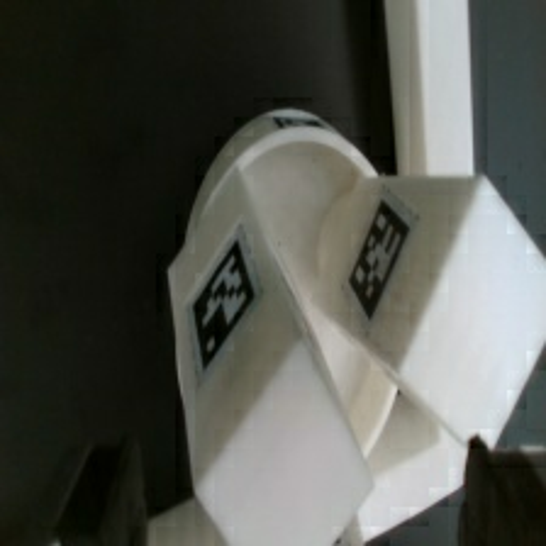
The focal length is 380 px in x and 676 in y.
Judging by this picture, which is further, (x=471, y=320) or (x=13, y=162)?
(x=13, y=162)

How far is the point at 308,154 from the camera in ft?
0.558

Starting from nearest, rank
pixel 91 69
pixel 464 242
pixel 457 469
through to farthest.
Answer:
pixel 464 242
pixel 91 69
pixel 457 469

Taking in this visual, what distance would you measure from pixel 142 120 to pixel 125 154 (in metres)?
0.012

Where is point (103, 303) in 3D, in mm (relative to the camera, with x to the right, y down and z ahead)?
(-81, 9, 180)

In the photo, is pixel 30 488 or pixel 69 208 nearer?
pixel 69 208

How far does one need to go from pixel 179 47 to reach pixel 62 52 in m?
0.047

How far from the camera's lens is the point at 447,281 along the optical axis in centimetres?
9.9

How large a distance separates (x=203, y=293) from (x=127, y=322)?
0.235 ft

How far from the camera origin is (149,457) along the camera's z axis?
200 millimetres

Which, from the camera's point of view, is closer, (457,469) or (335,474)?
(335,474)

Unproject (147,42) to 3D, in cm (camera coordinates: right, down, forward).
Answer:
(-5.4, -5.3, 16.2)

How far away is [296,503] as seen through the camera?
0.104 m

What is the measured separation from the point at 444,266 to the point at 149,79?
12.6cm

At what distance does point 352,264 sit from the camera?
0.465 feet

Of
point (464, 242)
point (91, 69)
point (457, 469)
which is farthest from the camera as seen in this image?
point (457, 469)

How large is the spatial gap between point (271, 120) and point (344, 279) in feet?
0.167

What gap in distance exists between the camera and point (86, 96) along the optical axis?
0.162m

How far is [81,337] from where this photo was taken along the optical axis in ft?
0.598

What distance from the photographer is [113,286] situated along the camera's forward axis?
7.07 inches

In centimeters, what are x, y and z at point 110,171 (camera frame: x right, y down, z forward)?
(-7.3, -2.4, 16.9)

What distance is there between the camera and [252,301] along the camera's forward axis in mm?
113
